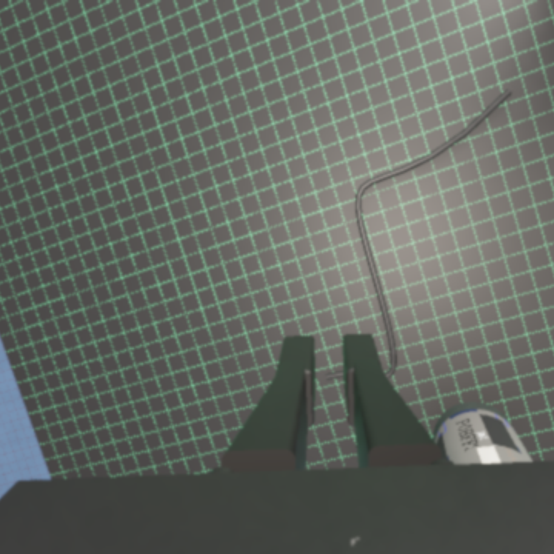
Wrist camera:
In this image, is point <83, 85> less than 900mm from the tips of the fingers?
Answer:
Yes
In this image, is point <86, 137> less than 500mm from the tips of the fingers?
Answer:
Yes
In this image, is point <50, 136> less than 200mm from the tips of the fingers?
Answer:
No
